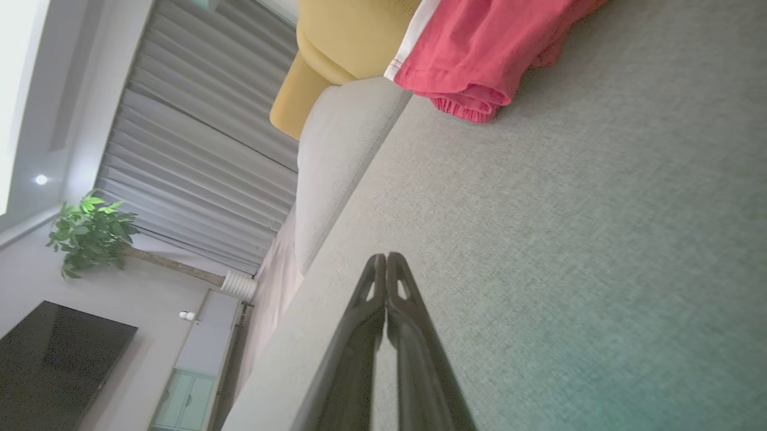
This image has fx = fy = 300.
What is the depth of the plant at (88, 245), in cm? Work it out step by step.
True size ≈ 79.8 cm
Edges: (74, 278), (107, 202)
Size in pixels = √((107 - 74)² + (278 - 202)²) = 83 px
Depth = focal length · true size / size in pixels = 300 · 79.8 / 83 = 288.4 cm
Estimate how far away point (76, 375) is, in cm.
194.7
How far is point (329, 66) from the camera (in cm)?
162.2
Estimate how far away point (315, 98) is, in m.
2.681
